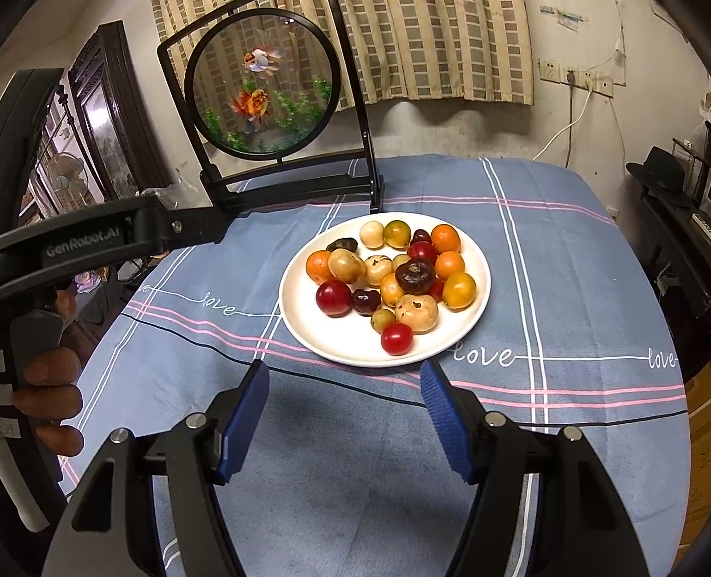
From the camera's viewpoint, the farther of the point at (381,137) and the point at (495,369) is the point at (381,137).
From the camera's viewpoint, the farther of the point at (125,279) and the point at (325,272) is the point at (125,279).
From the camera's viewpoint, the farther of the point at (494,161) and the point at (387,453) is the point at (494,161).
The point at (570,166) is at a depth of 80.9 cm.
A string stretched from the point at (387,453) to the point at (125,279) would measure 230.4 cm.
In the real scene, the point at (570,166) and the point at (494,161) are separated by 65.7 cm, point to point.
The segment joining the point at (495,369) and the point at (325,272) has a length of 22.7 cm.
